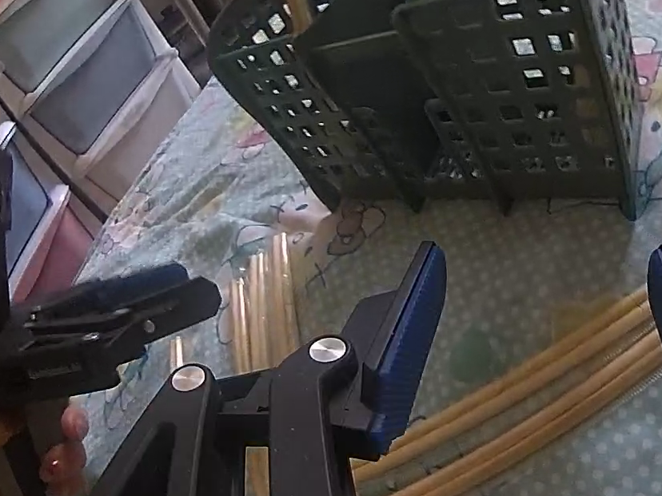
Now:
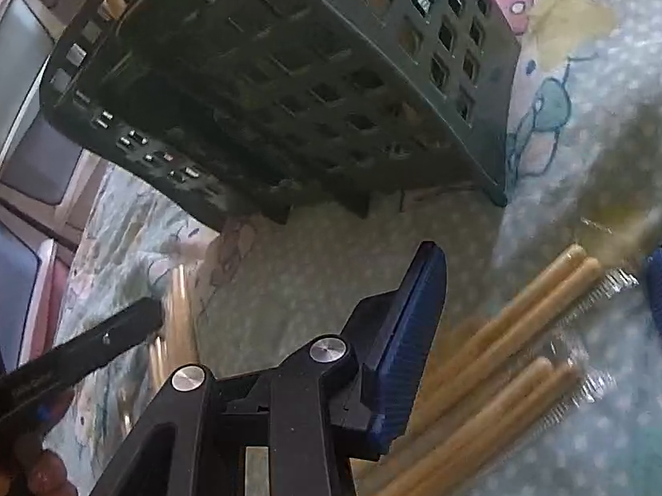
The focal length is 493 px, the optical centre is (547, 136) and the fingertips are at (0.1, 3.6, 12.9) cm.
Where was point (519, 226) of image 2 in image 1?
[655, 233]
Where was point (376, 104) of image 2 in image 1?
[581, 126]
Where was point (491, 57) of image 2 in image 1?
[635, 113]
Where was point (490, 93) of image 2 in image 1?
[633, 138]
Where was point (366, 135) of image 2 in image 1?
[553, 148]
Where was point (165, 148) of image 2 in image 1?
[334, 124]
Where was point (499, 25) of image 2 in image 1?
[636, 91]
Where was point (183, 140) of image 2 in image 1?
[369, 119]
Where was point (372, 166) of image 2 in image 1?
[540, 173]
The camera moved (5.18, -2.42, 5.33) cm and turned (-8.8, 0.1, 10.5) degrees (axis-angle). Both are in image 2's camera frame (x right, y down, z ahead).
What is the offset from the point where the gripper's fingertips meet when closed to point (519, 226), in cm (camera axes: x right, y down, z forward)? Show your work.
In image 1: (655, 233)
Lens distortion: small
Without the rotation = (655, 233) rotated by (8.8, -0.1, -10.5) degrees = (661, 136)
Shift in x = 661 − 519 = 142 px
Pixels from centre = 661 − 547 = 114 px
Depth = (focal length × move right − pixels from centre × move ahead) / shift = (493 × 5.18 − 114 × 5.33) / 142 = (2553.74 − 607.62) / 142 = 1946.12 / 142 = 13.7 cm
Right of the camera = (x − centre x) × depth / focal length = (519 − 547) × 13.7 / 493 = -0.8 cm
Down from the camera = (y − centre y) × depth / focal length = (226 − 136) × 13.7 / 493 = 2.5 cm
Offset = (right, down, depth) − fingertips = (-0.8, 2.5, 13.7) − (0.1, 3.6, 12.9) = (-0.9, -1.1, 0.8) cm
Between the fingers? maybe
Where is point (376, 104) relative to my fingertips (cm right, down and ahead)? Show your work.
In image 1: (581, 126)
Lens distortion: small
Without the rotation = (581, 126) rotated by (8.8, -0.1, -10.5) degrees = (571, 44)
Shift in x = 571 − 376 = 195 px
Pixels from centre = 571 − 547 = 24 px
Depth = (focal length × move right − pixels from centre × move ahead) / shift = (493 × 5.18 − 24 × 5.33) / 195 = (2553.74 − 127.92) / 195 = 2425.82 / 195 = 12.4 cm
Right of the camera ≈ -4.5 cm
Down from the camera ≈ -0.8 cm
Offset = (right, down, depth) − fingertips = (-4.5, -0.8, 12.4) − (0.1, 3.6, 12.9) = (-4.6, -4.4, -0.5) cm
Between the fingers? no
